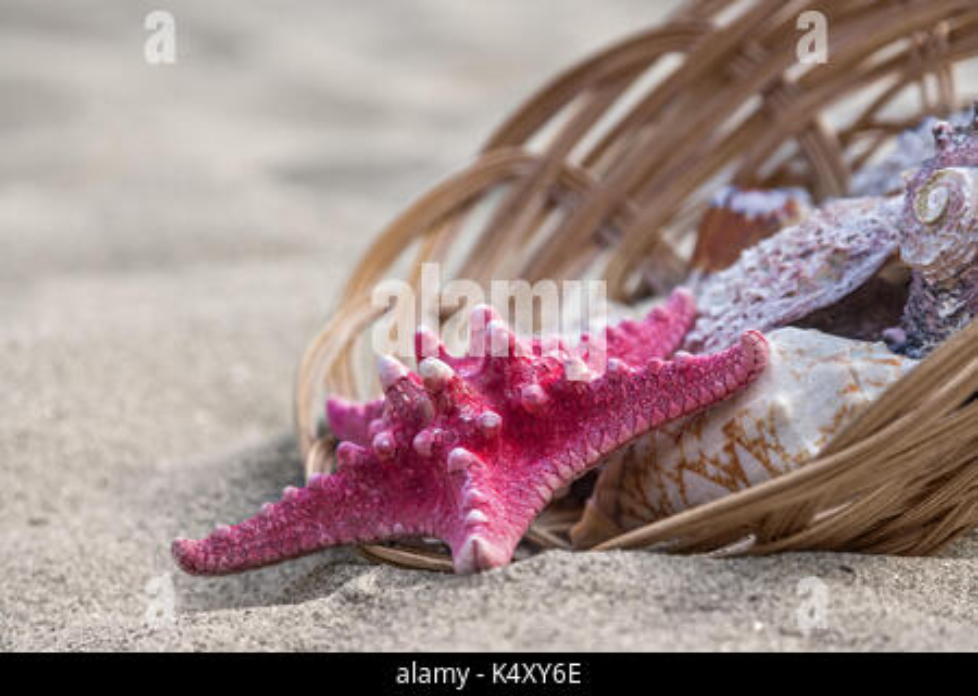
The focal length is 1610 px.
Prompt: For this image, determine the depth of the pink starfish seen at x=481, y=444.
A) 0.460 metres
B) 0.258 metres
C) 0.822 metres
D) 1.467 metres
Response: B

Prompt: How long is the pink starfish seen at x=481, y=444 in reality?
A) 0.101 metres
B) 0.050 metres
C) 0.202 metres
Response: A

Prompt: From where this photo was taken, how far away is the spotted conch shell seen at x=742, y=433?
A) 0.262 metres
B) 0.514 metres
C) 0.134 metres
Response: A

